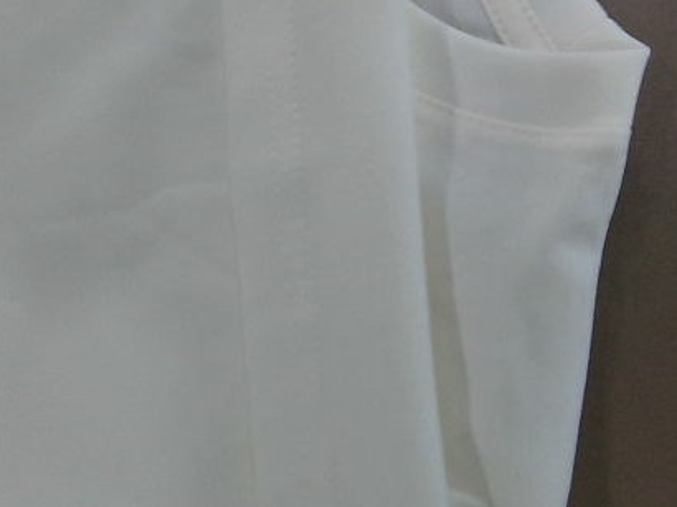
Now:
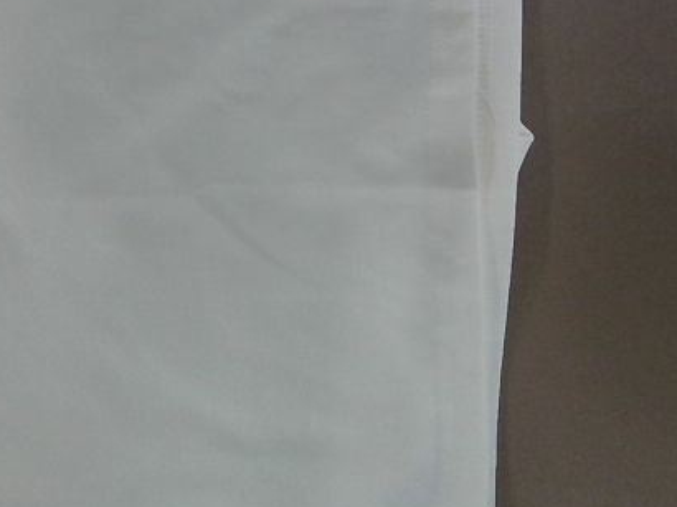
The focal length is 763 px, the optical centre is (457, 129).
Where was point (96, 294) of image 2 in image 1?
[10, 381]
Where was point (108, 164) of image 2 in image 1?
[11, 179]
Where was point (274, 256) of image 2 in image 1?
[275, 287]
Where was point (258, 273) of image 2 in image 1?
[253, 316]
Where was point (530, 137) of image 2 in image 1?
[642, 52]
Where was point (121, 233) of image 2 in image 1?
[39, 281]
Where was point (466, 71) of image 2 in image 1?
out of view
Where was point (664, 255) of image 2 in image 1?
out of view
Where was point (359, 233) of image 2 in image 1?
[400, 233]
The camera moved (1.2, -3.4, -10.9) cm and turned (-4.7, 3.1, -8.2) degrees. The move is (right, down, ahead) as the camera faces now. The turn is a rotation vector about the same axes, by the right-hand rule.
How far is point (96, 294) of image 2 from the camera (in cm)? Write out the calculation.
Same point in image 1: (10, 381)
Lens distortion: small
Without the rotation = (10, 381) rotated by (4.7, -3.1, 8.2) degrees = (-65, 251)
Shift in x = -65 - 96 = -161 px
Pixels from centre = -65 - 457 = -522 px
Depth = (focal length × move right - pixels from centre × move ahead) / shift = (763 × 1.2 - (-522) × (-10.9)) / (-161) = (915.6 - 5689.8) / (-161) = -4774.2 / (-161) = 29.7 cm
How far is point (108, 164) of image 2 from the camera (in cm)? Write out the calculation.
Same point in image 1: (11, 179)
Lens distortion: small
Without the rotation = (11, 179) rotated by (4.7, -3.1, 8.2) degrees = (-45, 48)
Shift in x = -45 - 108 = -153 px
Pixels from centre = -45 - 457 = -502 px
Depth = (focal length × move right - pixels from centre × move ahead) / shift = (763 × 1.2 - (-502) × (-10.9)) / (-153) = (915.6 - 5471.8) / (-153) = -4556.2 / (-153) = 29.8 cm
